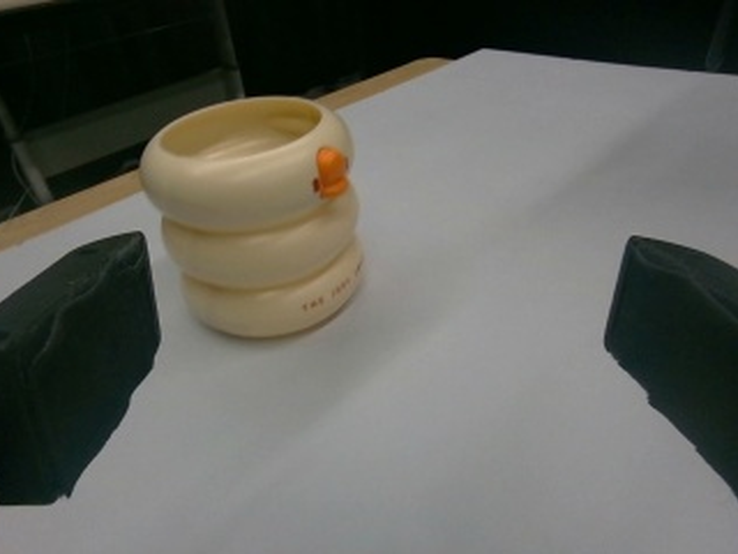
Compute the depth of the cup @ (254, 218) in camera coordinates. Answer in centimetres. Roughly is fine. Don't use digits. Twenty-one centimetres
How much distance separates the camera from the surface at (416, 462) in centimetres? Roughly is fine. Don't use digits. Twenty centimetres
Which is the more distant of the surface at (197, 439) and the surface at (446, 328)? The surface at (446, 328)
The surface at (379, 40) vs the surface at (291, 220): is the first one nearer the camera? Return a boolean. False
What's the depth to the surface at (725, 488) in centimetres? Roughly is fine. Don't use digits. Eighteen centimetres
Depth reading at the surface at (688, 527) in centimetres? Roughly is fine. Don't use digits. Seventeen centimetres
